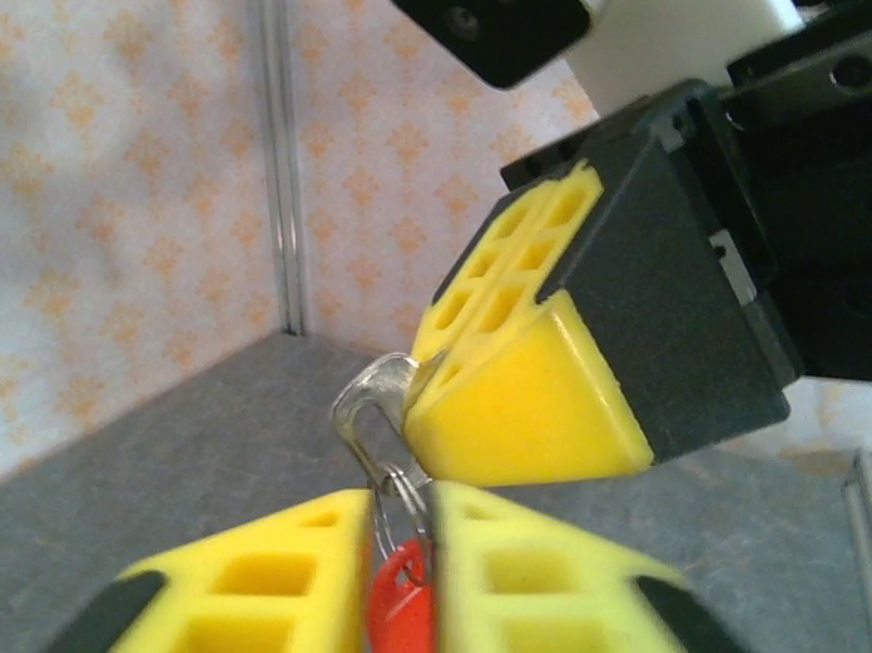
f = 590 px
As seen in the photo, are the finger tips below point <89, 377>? Yes.
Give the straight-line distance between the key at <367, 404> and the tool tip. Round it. 2 centimeters.
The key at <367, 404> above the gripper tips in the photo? Yes.
